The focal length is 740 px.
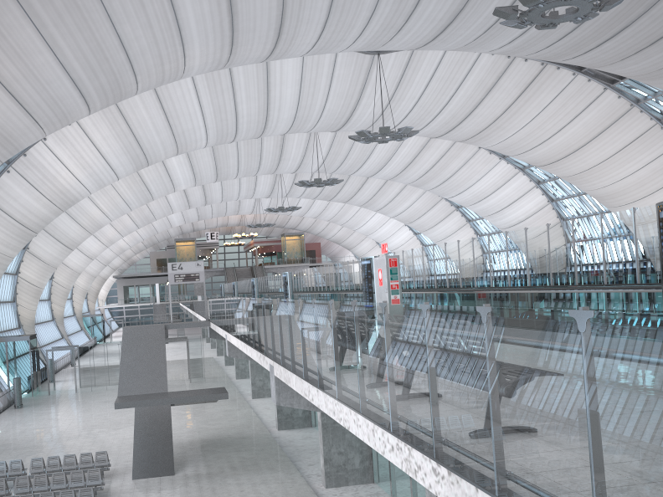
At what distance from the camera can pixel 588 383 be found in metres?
3.13

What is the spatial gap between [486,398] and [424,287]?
1923 centimetres

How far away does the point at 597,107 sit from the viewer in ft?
158

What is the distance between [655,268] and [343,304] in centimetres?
731

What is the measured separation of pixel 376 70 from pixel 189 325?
2140 cm

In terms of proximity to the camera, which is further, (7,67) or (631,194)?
(631,194)

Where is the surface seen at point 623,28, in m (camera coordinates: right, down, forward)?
(12.53, -9.47, 32.78)

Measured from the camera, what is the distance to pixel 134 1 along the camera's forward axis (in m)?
25.1

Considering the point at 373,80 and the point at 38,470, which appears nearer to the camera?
the point at 38,470

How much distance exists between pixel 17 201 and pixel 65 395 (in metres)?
13.7

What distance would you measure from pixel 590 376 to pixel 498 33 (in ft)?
108

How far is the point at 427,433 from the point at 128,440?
29.0 m

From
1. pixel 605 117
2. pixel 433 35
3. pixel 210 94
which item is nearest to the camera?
pixel 433 35

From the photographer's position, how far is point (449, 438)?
15.5 feet

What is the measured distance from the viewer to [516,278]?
1730 centimetres

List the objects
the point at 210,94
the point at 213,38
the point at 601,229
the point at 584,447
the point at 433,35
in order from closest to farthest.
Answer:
the point at 584,447, the point at 601,229, the point at 213,38, the point at 433,35, the point at 210,94

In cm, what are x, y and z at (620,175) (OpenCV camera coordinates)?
(2002, -505, 5246)

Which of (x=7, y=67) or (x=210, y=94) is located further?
(x=210, y=94)

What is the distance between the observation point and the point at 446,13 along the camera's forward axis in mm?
31191

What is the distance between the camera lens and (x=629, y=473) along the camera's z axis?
288 centimetres

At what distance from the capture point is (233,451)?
28.3 metres

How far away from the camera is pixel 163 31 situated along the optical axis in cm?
2700

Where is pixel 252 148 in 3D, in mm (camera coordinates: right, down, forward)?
(-6675, -8407, 62586)
